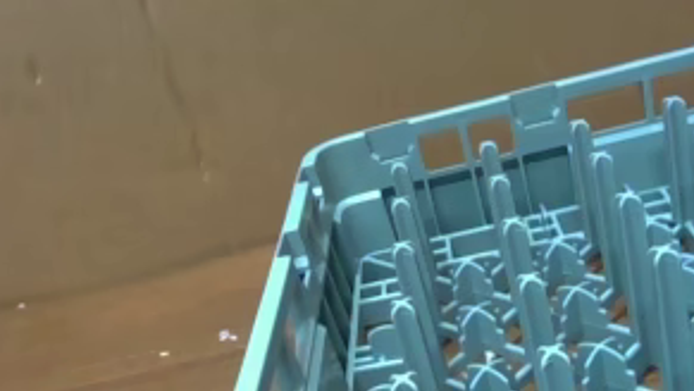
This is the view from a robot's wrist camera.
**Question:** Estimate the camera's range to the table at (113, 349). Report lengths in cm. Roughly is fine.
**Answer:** ~56 cm.

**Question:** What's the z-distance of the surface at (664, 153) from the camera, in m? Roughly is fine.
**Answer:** ~0.49 m.

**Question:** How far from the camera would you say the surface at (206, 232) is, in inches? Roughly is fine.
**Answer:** ~26 in.

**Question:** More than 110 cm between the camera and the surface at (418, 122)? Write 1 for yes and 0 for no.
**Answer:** 0

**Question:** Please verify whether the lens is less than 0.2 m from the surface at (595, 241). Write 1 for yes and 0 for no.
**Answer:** 0

